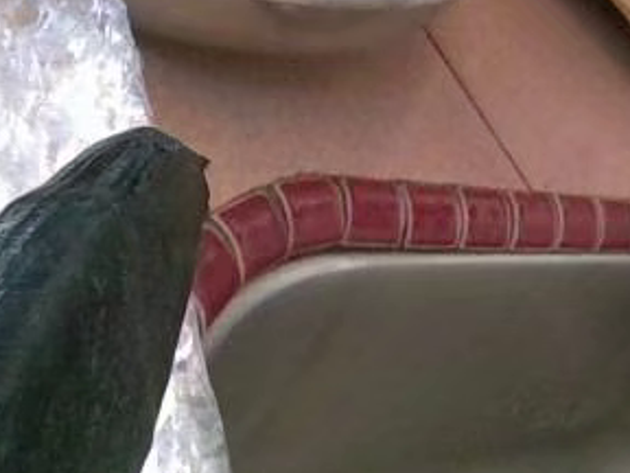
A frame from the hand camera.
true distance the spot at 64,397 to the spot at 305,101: 195 mm
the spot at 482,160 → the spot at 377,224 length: 58 mm
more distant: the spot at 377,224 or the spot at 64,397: the spot at 377,224
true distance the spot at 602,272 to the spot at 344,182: 108 mm
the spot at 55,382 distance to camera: 69 mm
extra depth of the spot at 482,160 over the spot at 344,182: 40 mm
